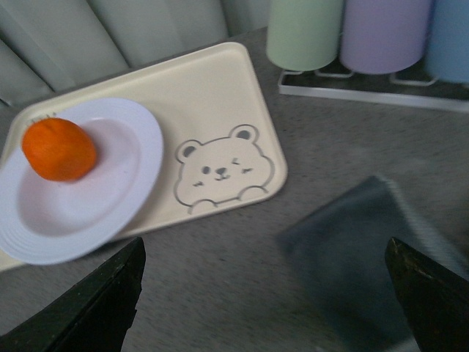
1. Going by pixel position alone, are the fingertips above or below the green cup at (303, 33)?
below
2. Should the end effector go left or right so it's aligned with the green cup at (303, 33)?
right
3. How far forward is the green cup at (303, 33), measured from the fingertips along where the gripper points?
0.245 m
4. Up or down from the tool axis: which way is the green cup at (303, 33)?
up
